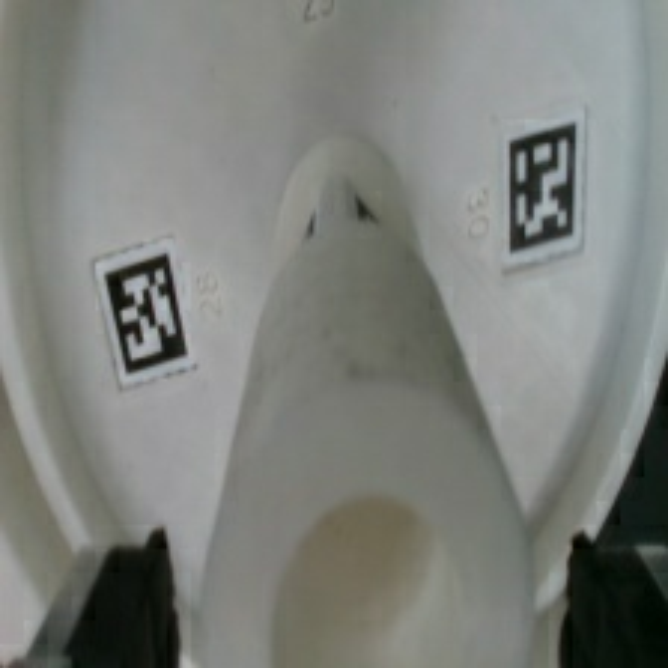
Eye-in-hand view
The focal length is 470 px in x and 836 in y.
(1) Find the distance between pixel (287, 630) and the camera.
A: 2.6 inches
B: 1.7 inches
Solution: A
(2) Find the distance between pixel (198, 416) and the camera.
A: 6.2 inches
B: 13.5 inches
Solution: A
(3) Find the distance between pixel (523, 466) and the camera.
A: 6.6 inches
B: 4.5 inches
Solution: A
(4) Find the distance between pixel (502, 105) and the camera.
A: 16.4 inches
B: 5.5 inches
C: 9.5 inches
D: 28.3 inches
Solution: B
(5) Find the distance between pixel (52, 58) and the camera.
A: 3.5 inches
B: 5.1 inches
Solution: B
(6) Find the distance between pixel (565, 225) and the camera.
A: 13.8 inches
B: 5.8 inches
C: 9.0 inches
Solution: B
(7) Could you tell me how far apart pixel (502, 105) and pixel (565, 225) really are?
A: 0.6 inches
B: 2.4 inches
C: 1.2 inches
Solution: C
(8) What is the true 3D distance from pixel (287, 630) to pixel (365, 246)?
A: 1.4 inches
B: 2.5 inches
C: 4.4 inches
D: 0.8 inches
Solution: A
